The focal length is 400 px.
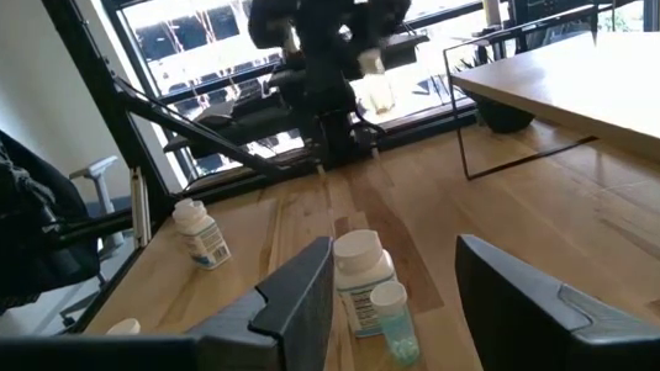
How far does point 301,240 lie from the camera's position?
53.4 cm

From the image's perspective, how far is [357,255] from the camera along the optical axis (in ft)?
1.014

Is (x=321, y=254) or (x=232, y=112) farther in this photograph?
(x=232, y=112)

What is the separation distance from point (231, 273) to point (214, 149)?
0.980 ft

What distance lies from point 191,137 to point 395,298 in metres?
0.566

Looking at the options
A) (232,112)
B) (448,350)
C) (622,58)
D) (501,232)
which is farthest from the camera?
(232,112)

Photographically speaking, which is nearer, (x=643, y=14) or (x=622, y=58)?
(x=622, y=58)

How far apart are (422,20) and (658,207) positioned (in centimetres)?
324.7

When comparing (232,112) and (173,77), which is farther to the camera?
(173,77)

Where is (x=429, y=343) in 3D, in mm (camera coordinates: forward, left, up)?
(314, -80, -126)

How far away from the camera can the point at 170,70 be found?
334.7 cm

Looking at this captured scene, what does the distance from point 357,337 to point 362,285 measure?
62 millimetres

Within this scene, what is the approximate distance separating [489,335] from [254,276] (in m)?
0.428

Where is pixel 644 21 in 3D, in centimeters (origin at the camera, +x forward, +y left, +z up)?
(291.2, -246.0, 128.6)

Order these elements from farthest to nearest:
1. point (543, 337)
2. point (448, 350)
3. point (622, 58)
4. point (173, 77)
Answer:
point (173, 77) → point (622, 58) → point (448, 350) → point (543, 337)

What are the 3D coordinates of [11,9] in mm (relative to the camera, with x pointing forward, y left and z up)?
(2645, 1979, 1102)

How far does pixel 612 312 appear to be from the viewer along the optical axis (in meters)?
0.062

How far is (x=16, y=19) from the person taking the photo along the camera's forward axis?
2.665 meters

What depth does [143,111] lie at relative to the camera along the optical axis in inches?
27.43

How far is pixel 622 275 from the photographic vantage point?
1.017 feet

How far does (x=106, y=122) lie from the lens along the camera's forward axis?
2.274ft

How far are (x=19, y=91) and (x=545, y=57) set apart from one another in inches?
129.37

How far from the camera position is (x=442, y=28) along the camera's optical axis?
327.8 centimetres
